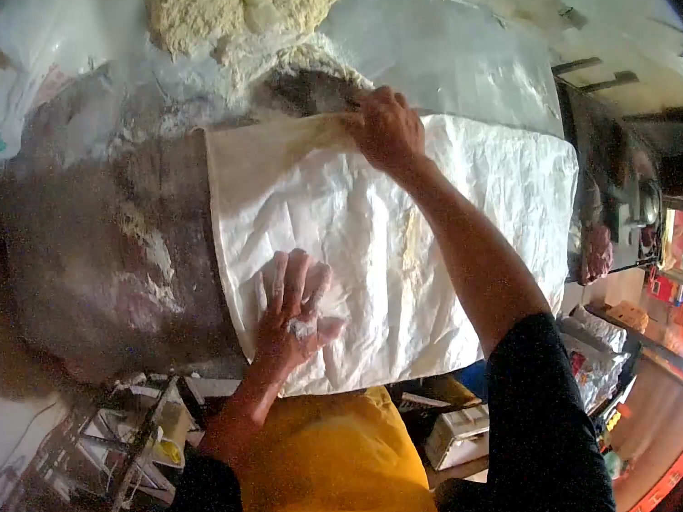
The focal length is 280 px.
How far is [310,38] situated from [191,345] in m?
0.55

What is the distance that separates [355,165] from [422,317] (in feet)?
0.90

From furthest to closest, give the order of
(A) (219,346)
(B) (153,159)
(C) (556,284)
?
(C) (556,284) → (A) (219,346) → (B) (153,159)

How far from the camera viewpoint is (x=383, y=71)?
15.67 inches

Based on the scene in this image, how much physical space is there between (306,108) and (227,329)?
1.199 ft

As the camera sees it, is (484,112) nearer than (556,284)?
Yes

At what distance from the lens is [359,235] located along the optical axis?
1.360ft

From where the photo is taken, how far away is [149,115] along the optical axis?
13.18 inches

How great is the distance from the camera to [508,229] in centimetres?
47.8

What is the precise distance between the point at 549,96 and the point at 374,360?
28.39 inches

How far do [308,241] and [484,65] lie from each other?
0.51m

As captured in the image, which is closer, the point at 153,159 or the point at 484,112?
the point at 153,159

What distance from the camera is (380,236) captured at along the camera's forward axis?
0.42 metres

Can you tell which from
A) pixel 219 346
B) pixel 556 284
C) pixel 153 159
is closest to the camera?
pixel 153 159

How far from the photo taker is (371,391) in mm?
593

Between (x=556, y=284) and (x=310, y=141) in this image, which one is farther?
(x=556, y=284)

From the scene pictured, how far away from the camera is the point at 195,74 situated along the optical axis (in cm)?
33.6

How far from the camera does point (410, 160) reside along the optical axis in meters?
0.31

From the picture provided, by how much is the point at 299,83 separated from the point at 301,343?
0.40 m

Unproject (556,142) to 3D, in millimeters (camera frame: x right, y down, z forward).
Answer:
(498, -257, 459)

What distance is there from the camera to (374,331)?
456 mm

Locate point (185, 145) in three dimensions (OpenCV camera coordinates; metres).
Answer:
(-0.238, -0.172, 0.359)

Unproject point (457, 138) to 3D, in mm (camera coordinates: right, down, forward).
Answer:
(204, -201, 424)
